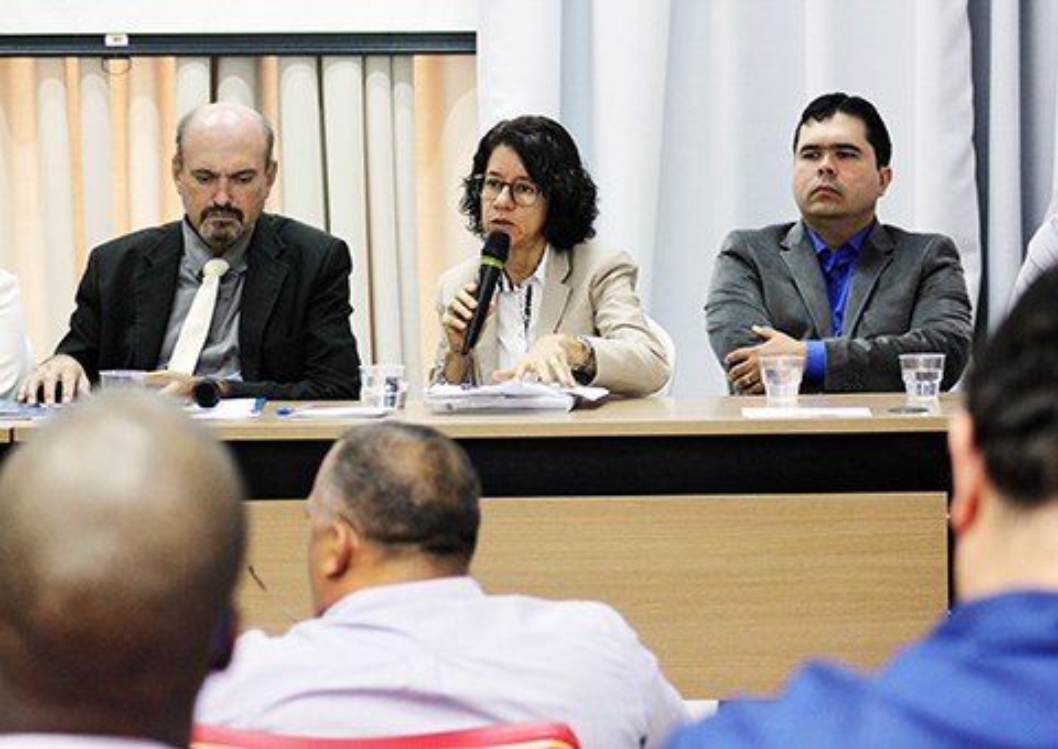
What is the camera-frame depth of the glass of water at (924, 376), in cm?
532.6
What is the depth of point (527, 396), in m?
5.23
